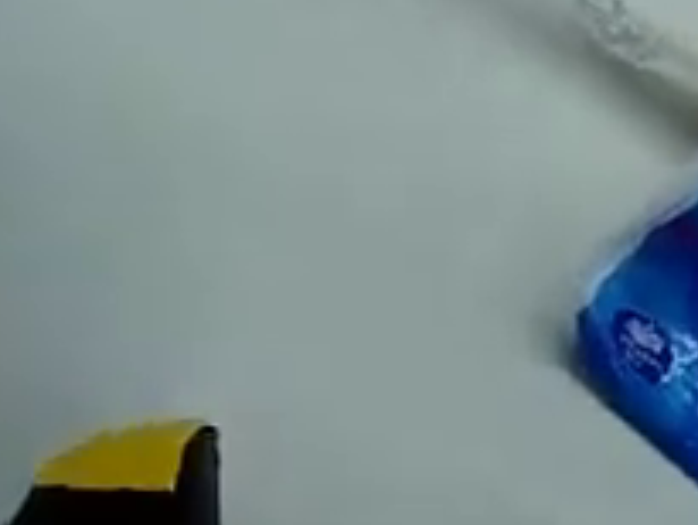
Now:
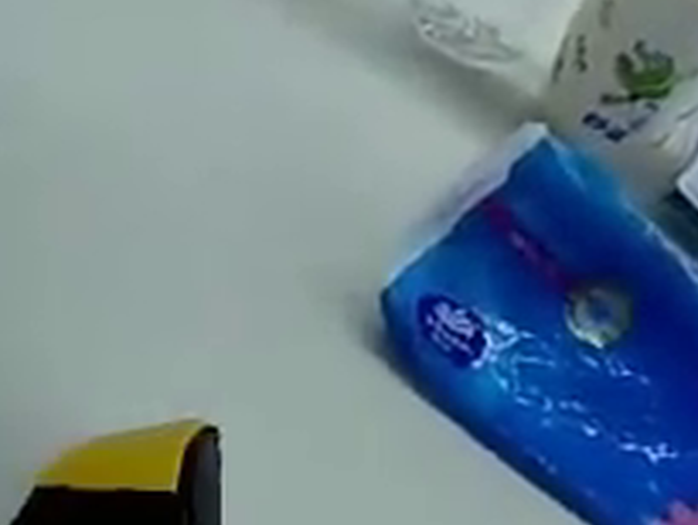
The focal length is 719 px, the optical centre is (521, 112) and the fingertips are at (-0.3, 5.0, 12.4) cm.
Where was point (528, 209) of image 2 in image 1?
out of view
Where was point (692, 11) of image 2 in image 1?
out of view
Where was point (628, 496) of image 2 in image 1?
out of view
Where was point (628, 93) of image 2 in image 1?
out of view
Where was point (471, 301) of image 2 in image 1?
[659, 316]
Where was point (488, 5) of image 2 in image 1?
[659, 6]
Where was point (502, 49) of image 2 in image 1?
[670, 50]
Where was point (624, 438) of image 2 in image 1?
out of view
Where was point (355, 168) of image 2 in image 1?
[537, 177]
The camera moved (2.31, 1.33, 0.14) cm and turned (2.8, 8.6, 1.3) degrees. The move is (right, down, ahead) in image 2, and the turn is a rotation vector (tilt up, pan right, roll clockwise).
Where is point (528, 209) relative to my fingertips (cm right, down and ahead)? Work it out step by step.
Match in image 1: out of view, so can't triangulate
Depth ~ 18.9 cm
Right of the camera = (x - centre x) * depth / focal length = (528 - 521) * 18.9 / 719 = 0.2 cm
Down from the camera = (y - centre y) * depth / focal length = (209 - 112) * 18.9 / 719 = 2.5 cm
From the fingertips = (right, down, depth) - fingertips = (0.2, 2.5, 18.9) - (-0.3, 5.0, 12.4) = (0.5, -2.5, 6.5) cm
Is that point where the fingertips would close? no
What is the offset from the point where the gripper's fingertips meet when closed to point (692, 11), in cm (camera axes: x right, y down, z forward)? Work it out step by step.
Match in image 1: out of view, so can't triangulate
Depth ~ 22.6 cm
Right of the camera = (x - centre x) * depth / focal length = (692 - 521) * 22.6 / 719 = 5.4 cm
Down from the camera = (y - centre y) * depth / focal length = (11 - 112) * 22.6 / 719 = -3.2 cm
From the fingertips = (right, down, depth) - fingertips = (5.4, -3.2, 22.6) - (-0.3, 5.0, 12.4) = (5.7, -8.2, 10.2) cm
Is that point where the fingertips would close? no
